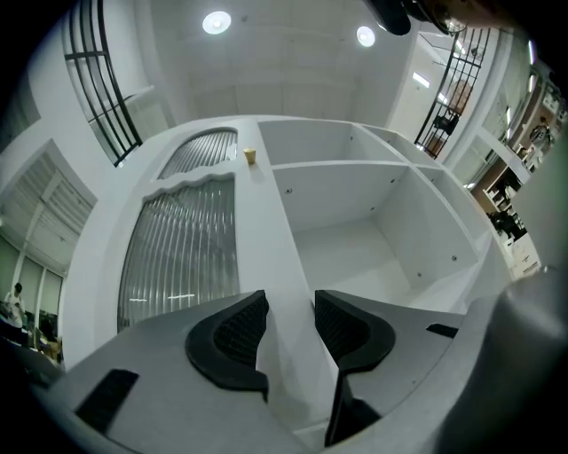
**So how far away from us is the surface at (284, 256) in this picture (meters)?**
roughly 0.116 meters

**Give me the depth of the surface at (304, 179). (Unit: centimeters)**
roughly 25.8 centimeters

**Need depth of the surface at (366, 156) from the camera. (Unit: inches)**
roughly 17.2 inches

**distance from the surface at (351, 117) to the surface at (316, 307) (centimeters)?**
roughly 508.6 centimeters

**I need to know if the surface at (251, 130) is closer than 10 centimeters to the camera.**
no

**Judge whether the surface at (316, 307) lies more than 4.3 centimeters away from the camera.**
yes

